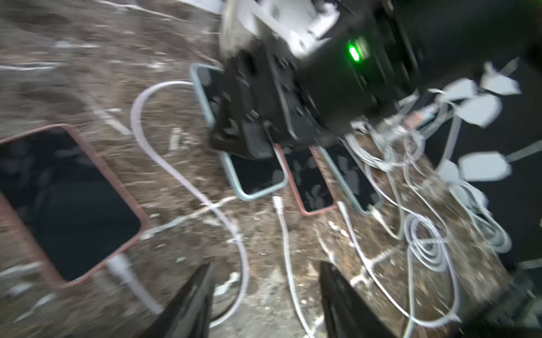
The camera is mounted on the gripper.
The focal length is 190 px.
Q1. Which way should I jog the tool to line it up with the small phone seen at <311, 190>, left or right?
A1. Right.

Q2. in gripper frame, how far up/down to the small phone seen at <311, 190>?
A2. 0.087 meters down.

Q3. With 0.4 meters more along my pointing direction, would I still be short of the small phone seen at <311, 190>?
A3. Nope.

